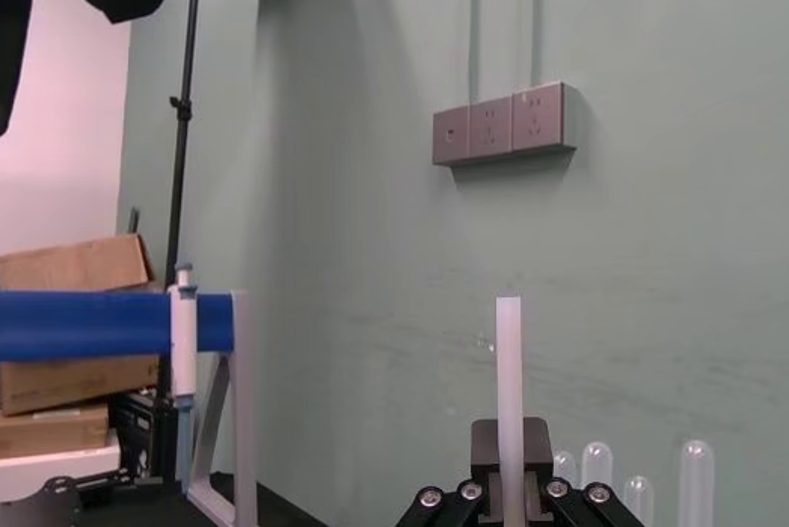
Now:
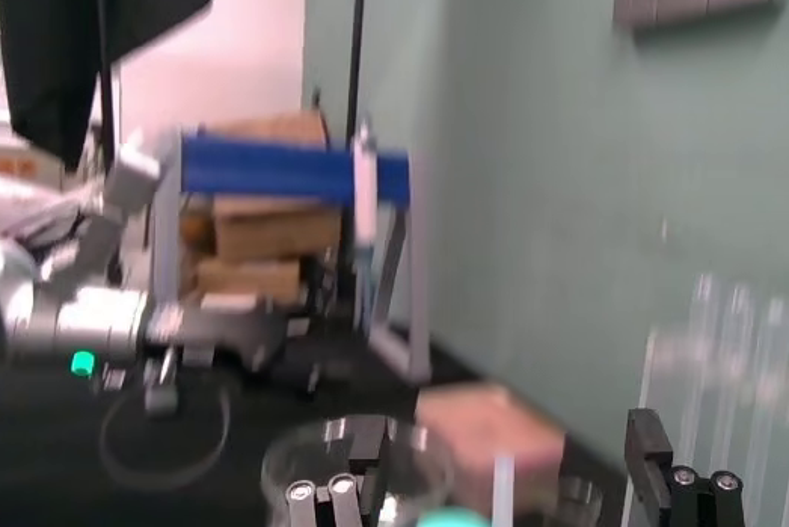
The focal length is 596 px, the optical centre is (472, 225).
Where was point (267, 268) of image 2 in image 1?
[67, 414]
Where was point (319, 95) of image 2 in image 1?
[137, 216]
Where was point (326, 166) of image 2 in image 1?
[137, 316]
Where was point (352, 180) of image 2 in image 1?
[168, 328]
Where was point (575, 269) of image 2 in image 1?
[411, 393]
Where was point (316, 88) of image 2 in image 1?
[134, 209]
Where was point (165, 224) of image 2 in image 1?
out of view
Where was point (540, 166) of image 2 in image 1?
[373, 292]
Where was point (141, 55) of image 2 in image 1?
out of view
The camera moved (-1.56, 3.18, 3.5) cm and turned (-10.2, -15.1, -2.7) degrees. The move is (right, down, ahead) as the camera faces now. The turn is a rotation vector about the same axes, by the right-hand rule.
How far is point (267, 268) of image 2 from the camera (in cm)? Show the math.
Same point in image 1: (67, 414)
Lens distortion: small
Corrected for the turn = (67, 414) rotated by (10.2, 15.1, 2.7) degrees = (270, 273)
Shift in y = 273 − 268 = 5 px, too small to triangulate
Depth ≈ 183.5 cm
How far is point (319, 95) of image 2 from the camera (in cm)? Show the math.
Same point in image 1: (137, 216)
Lens distortion: small
Corrected for the turn = (137, 216) rotated by (10.2, 15.1, 2.7) degrees = (320, 103)
Shift in y = 103 − 95 = 8 px, too small to triangulate
Depth ≈ 251.6 cm
